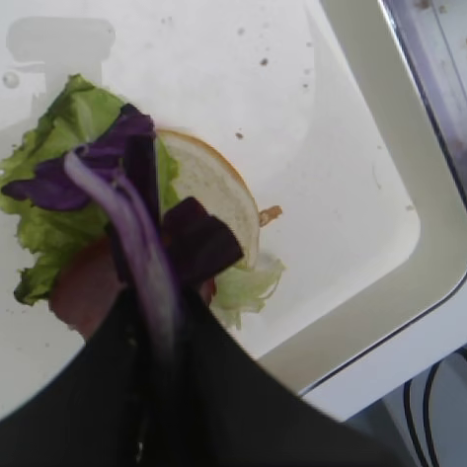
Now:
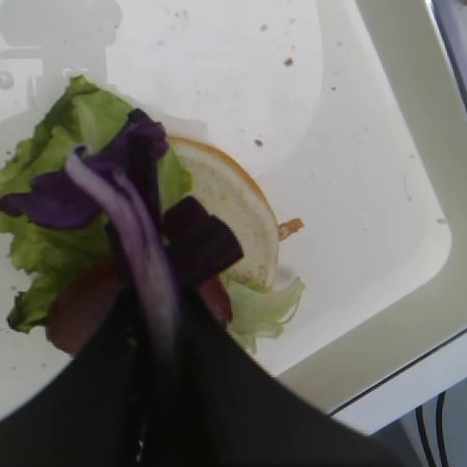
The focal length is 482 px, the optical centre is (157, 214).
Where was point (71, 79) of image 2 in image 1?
[70, 77]
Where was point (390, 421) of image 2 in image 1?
[373, 400]
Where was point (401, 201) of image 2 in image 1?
[371, 189]
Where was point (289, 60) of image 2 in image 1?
[265, 61]
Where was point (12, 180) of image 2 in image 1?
[18, 166]
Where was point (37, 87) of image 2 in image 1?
[39, 86]
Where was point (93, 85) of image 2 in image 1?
[89, 83]
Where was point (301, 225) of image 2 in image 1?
[280, 212]
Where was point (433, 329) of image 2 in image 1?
[405, 306]
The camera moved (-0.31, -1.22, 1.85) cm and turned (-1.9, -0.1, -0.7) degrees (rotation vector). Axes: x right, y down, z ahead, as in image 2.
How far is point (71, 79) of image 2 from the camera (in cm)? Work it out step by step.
Same point in image 1: (70, 77)
Lens distortion: small
Without the rotation = (70, 77) rotated by (1.9, 0.1, 0.7) degrees = (72, 59)
Shift in y = 59 − 79 = -20 px
Pixels from centre = 59 − 214 = -155 px
Depth = (focal length × move down − pixels from centre × move ahead) / shift = (482 × (-1.22) − (-155) × 1.85) / (-20) = (-588.04 − (-286.75)) / (-20) = -301.29 / (-20) = 15.1 cm
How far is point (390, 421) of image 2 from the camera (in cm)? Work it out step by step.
Same point in image 1: (373, 400)
Lens distortion: small
Without the rotation = (373, 400) rotated by (1.9, 0.1, 0.7) degrees = (369, 385)
Shift in y = 385 − 421 = -36 px
Pixels from centre = 385 − 214 = 171 px
Depth = (focal length × move down − pixels from centre × move ahead) / shift = (482 × (-1.22) − 171 × 1.85) / (-36) = (-588.04 − 316.35) / (-36) = -904.39 / (-36) = 25.1 cm
